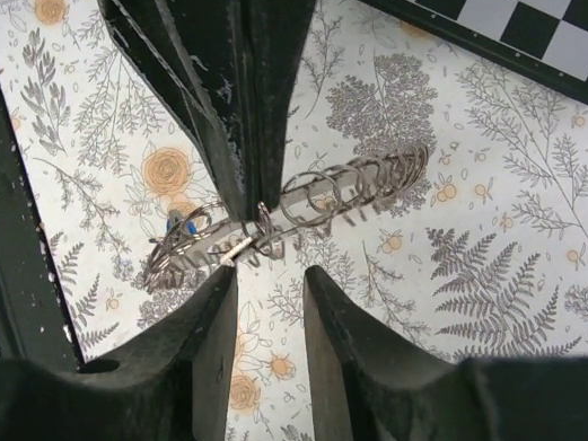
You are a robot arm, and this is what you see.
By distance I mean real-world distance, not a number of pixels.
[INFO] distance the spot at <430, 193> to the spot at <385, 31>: 14cm
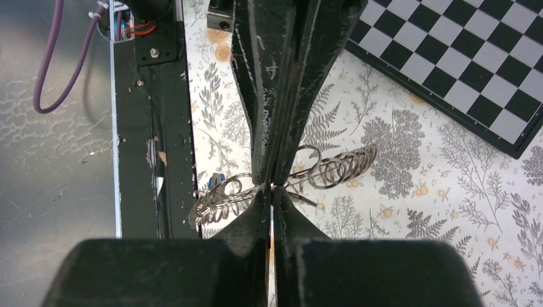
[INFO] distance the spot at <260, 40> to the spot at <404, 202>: 36cm
